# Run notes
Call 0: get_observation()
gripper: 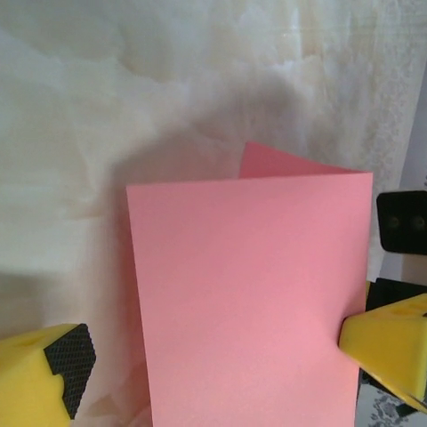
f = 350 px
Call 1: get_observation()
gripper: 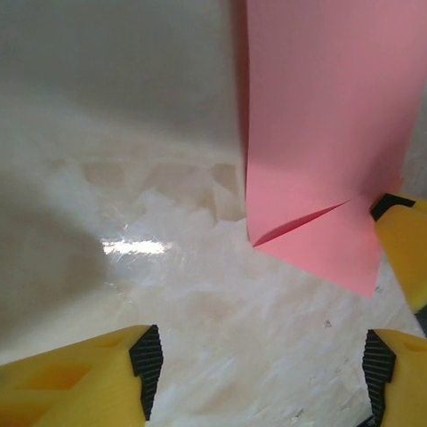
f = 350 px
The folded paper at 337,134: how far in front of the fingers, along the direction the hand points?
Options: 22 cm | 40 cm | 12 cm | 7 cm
7 cm
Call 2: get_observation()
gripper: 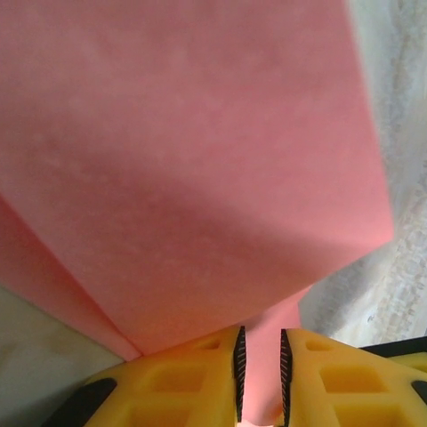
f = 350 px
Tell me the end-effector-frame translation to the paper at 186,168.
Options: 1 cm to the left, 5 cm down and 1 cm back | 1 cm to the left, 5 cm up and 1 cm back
1 cm to the left, 5 cm up and 1 cm back
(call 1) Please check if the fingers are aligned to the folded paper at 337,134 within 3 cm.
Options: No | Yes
No
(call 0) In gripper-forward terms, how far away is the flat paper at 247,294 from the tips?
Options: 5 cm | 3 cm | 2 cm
3 cm
